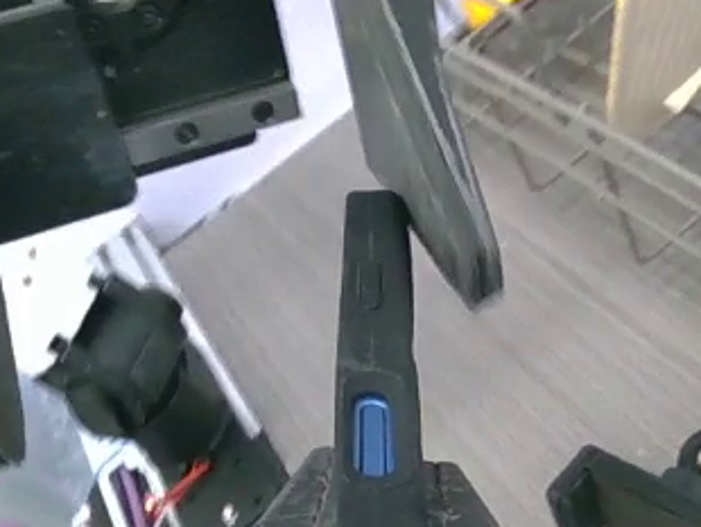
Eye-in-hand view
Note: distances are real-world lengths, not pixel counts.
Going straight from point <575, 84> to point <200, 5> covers 52 centimetres.
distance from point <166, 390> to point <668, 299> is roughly 32 centimetres
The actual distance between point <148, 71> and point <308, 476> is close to 13 centimetres.
